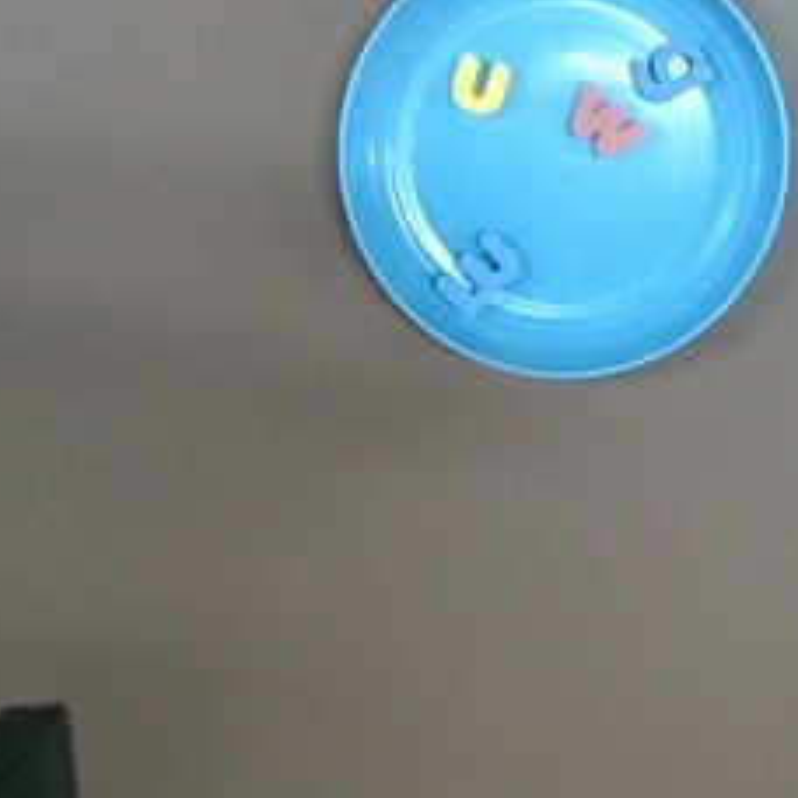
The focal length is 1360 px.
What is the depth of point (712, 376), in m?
0.624
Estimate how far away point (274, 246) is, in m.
0.625
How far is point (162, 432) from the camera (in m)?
0.636
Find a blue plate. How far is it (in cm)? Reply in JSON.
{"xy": [565, 106], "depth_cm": 60.9}
